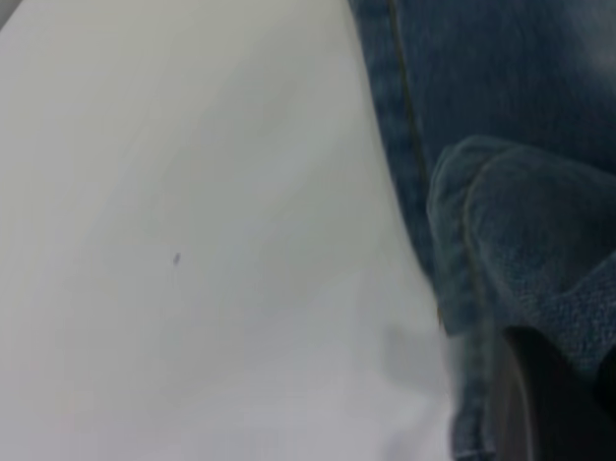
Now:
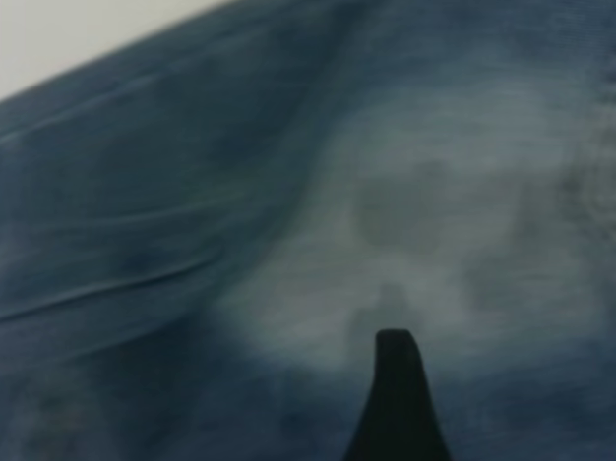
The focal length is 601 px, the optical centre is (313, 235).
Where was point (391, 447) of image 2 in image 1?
on the gripper
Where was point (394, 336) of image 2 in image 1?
on the gripper
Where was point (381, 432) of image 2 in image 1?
on the gripper
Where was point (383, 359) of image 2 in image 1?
on the gripper
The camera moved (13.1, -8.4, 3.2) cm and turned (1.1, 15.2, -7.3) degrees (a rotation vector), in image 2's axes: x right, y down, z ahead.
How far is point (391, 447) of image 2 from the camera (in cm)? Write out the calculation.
Same point in image 1: it moves with the camera, so can't triangulate
Estimated depth ~ 8.4 cm
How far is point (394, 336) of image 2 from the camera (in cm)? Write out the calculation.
Same point in image 1: it moves with the camera, so can't triangulate
Estimated depth ~ 12.1 cm
